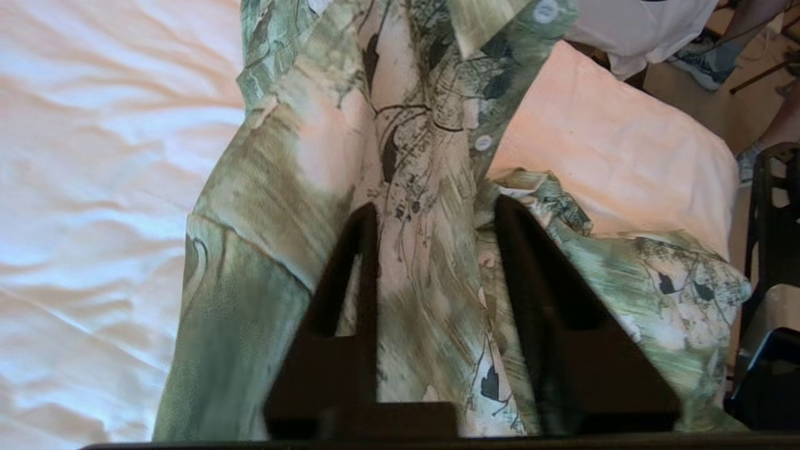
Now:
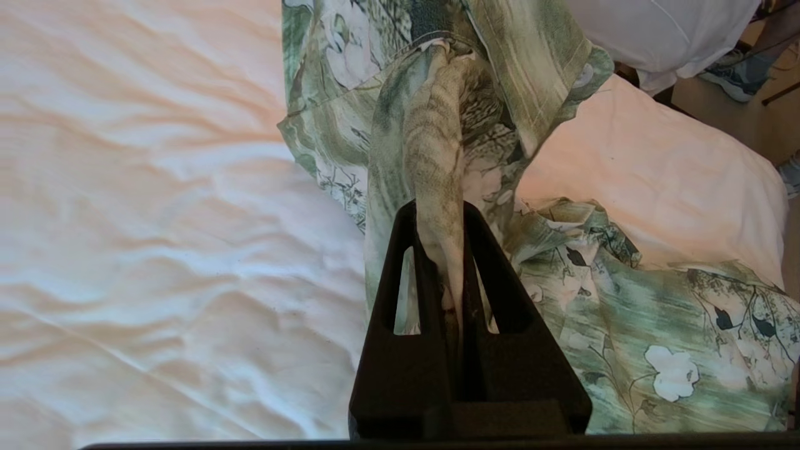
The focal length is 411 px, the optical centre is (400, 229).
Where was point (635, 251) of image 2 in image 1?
[587, 220]
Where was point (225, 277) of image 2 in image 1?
[176, 240]
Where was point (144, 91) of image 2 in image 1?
[93, 53]
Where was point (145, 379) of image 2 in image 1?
[91, 340]
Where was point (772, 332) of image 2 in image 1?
[711, 296]
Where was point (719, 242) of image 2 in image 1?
[669, 214]
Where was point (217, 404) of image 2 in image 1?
[164, 364]
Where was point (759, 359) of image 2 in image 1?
[697, 321]
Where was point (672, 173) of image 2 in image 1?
[628, 147]
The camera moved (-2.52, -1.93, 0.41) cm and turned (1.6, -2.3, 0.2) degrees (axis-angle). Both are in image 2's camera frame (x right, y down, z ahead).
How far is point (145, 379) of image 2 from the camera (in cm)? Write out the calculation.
Match in image 1: (91, 340)
Lens distortion: small
Without the rotation = (91, 340) rotated by (-1.6, 2.3, -0.2) degrees = (114, 350)
Parallax in x = 114 - 145 = -31 px
Pixels from centre = 114 - 400 = -286 px
Depth = (focal length * move right - pixels from centre * move ahead) / parallax = (411 * (-2.52) - (-286) * 0.41) / (-31) = (-1035.72 - (-117.26)) / (-31) = -918.46 / (-31) = 29.6 cm
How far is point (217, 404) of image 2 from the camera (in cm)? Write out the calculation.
Match in image 1: (164, 364)
Lens distortion: small
Without the rotation = (164, 364) rotated by (-1.6, 2.3, -0.2) degrees = (184, 375)
Parallax in x = 184 - 217 = -33 px
Pixels from centre = 184 - 400 = -216 px
Depth = (focal length * move right - pixels from centre * move ahead) / parallax = (411 * (-2.52) - (-216) * 0.41) / (-33) = (-1035.72 - (-88.56)) / (-33) = -947.16 / (-33) = 28.7 cm
